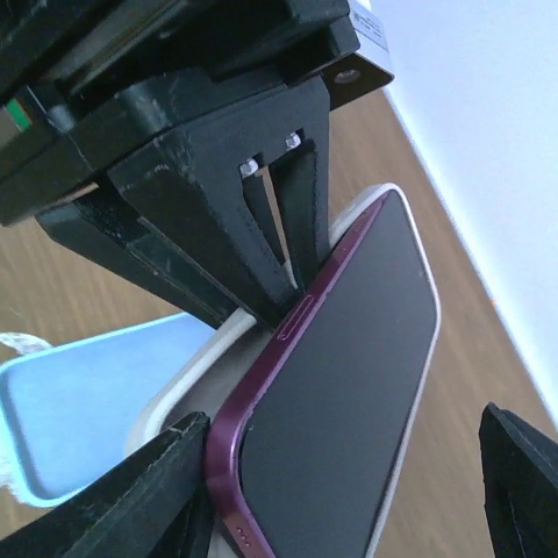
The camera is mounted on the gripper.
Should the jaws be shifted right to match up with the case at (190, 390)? no
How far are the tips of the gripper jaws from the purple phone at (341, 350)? 3.1 centimeters
